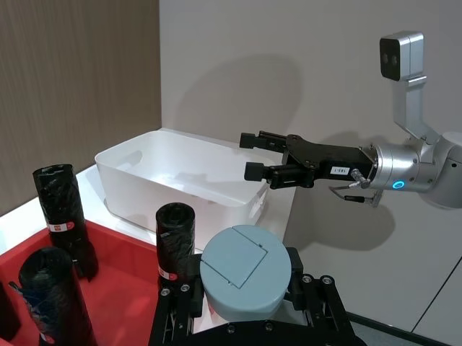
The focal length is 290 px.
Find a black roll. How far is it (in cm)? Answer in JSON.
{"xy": [56, 185], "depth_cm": 34.3}
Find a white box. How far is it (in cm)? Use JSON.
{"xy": [157, 169], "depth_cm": 66.8}
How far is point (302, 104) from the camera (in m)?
0.812
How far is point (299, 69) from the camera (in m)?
0.778
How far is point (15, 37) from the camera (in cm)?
47.1
